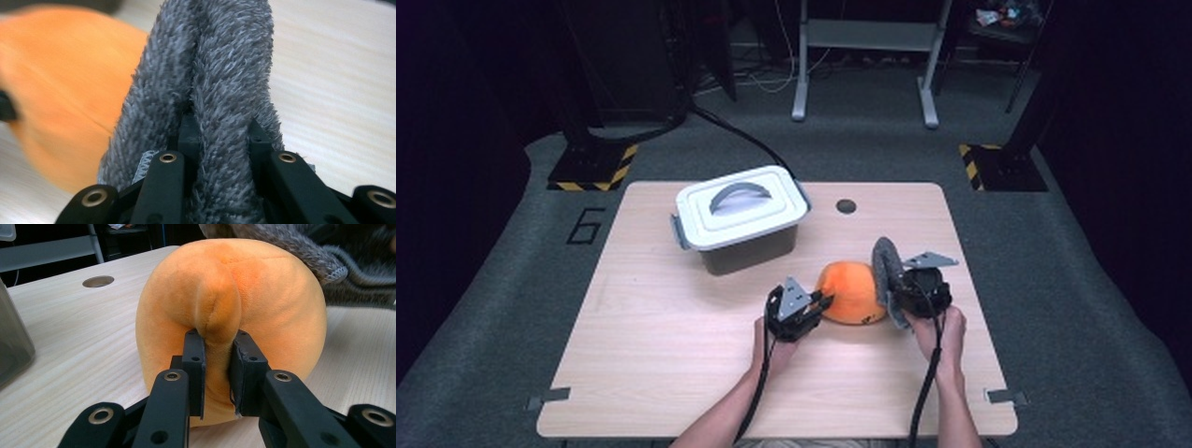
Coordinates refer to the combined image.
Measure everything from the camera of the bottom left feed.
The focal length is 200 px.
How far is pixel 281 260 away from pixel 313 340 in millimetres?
49

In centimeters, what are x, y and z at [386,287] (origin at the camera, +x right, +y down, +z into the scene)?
(13.2, -3.5, 14.2)

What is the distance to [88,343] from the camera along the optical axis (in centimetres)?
20.7

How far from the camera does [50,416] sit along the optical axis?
142 millimetres

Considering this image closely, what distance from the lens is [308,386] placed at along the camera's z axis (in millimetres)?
165

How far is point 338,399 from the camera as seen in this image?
15.4 cm

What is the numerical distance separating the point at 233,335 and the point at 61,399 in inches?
5.66

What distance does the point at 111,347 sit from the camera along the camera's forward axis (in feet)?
0.659

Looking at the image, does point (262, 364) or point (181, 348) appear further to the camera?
point (181, 348)

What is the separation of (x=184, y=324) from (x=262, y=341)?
0.040m

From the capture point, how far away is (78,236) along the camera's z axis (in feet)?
5.491

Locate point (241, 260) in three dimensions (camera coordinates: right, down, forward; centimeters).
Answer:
(2.3, -4.0, 10.7)

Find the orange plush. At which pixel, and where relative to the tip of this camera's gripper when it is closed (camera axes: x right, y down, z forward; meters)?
[216, 312], offset (-0.002, -0.018, -0.028)

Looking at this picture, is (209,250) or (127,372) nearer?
(209,250)

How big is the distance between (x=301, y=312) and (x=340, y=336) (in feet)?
0.507

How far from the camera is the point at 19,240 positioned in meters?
1.441

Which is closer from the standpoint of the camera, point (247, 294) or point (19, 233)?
point (247, 294)

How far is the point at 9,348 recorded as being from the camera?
6.30 inches
